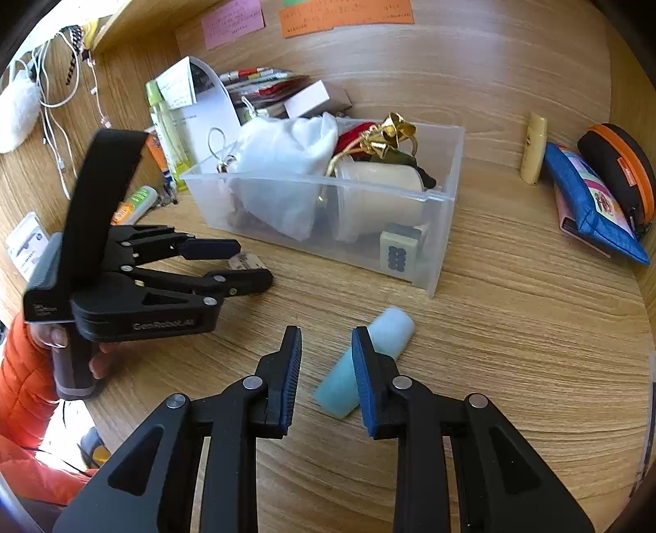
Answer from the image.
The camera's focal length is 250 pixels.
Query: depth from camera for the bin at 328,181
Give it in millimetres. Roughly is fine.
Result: The bin at 328,181 sits about 143 millimetres away.
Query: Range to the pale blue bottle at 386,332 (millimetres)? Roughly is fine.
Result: The depth is 133 millimetres.
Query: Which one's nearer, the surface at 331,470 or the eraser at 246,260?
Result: The surface at 331,470 is closer to the camera.
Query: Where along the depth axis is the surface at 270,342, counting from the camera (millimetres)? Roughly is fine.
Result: 160 millimetres.
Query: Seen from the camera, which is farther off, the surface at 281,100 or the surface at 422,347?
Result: My answer is the surface at 281,100.
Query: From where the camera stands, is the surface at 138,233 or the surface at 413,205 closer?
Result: The surface at 413,205, it seems.
